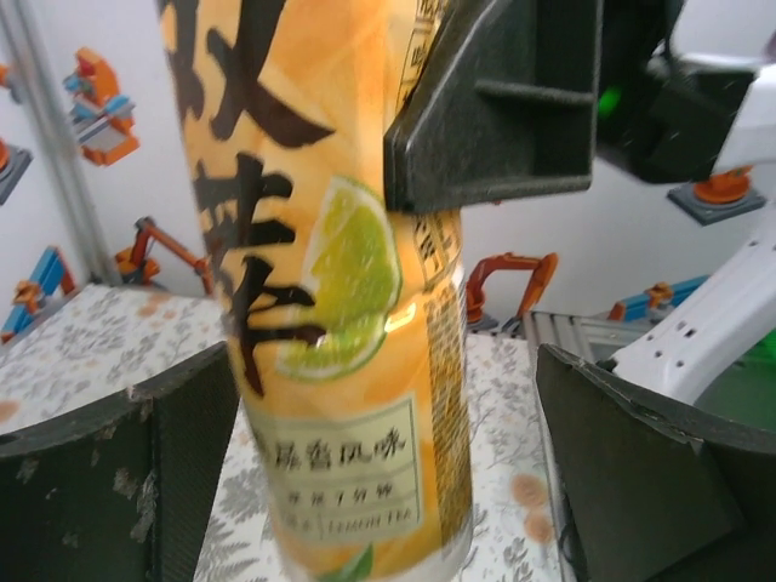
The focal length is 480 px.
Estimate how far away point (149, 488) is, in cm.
8.8
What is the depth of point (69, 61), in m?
0.650
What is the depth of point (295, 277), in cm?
8.0
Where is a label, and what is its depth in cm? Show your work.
Pixel: (343, 475)
Opposite edges: (273, 486), (420, 463)
Apparent size = √((420 - 273)² + (486 - 463)²) = 149 px
True size ≈ 3.3 cm
Depth = focal length × true size / apparent size = 480 × 3.3 / 149 = 10.6 cm
